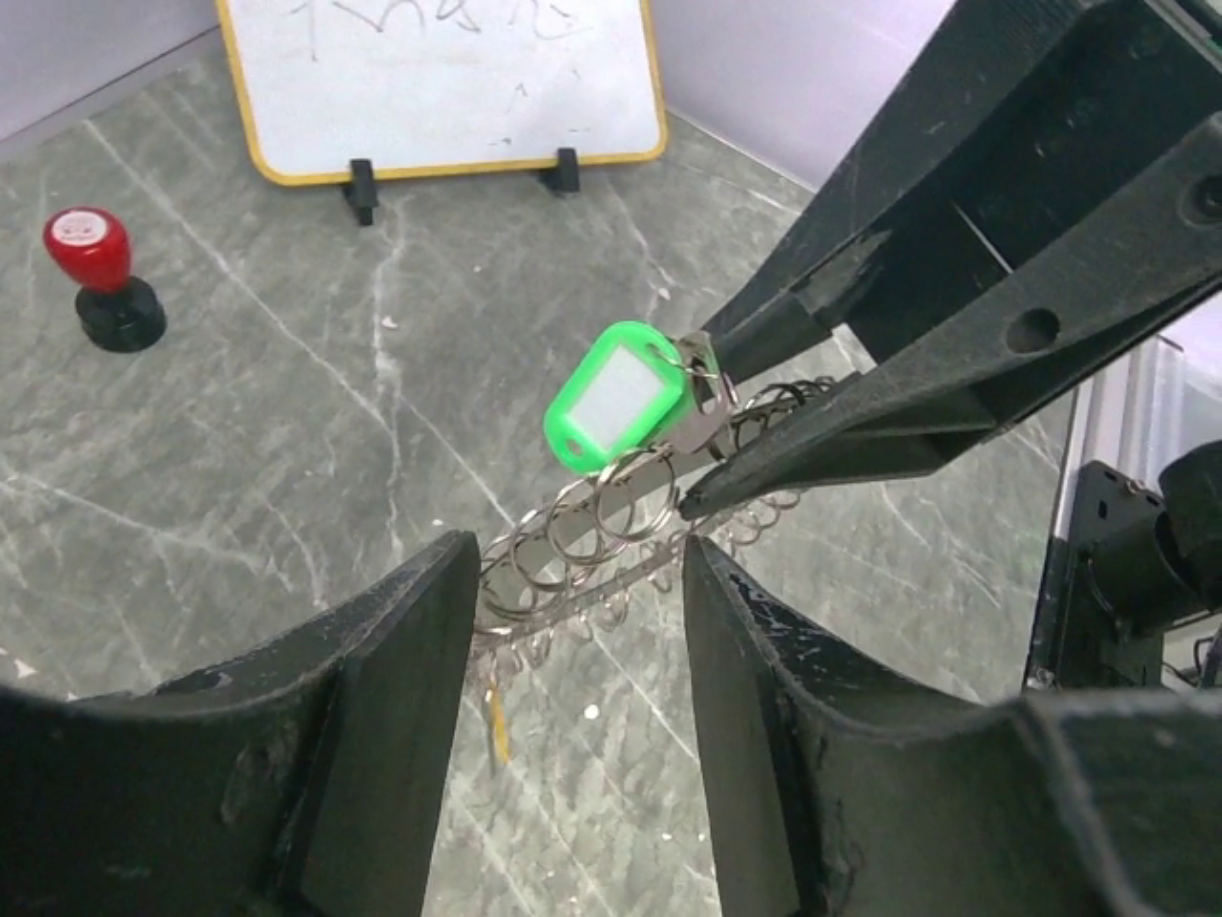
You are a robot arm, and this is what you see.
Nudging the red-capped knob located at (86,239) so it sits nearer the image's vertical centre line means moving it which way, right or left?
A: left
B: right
B
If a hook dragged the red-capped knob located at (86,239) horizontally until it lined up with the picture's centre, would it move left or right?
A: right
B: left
A
